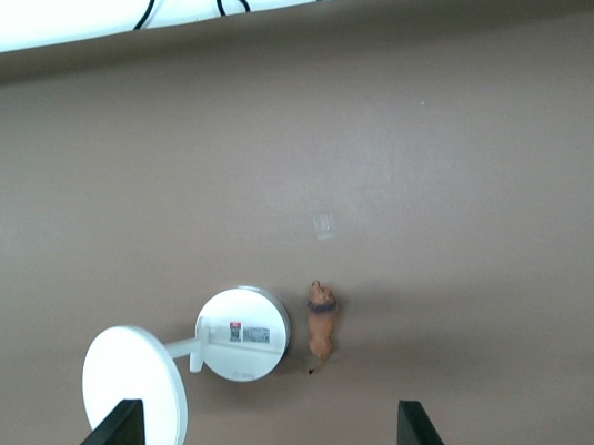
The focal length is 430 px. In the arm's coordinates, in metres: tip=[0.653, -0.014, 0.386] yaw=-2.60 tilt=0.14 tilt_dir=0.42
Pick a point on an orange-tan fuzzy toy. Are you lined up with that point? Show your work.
Orange-tan fuzzy toy: at (322, 301)
Going straight down, the gripper lands at: (335, 274)
Offset right in the picture ≈ -0.010 m
Offset up in the picture ≈ -0.021 m
Picture right, in the arm's axes = (cos(yaw), sin(yaw)) = (cos(-2.60), sin(-2.60)) = (-0.857, -0.516)
Picture up, in the arm's axes = (-sin(yaw), cos(yaw)) = (0.516, -0.857)
Move = offset right · picture right + offset up · picture up = -0.010 · (-0.857, -0.516) + (-0.021) · (0.516, -0.857) = (-0.002, 0.023) m
Goal = tip + move = (0.653, -0.014) + (-0.002, 0.023) = (0.651, 0.009) m
Length of the move = √((-0.002)² + 0.023²) = 0.023 m
Lined up (within 0.02 m)? 0.023 ≥ 0.02, so no
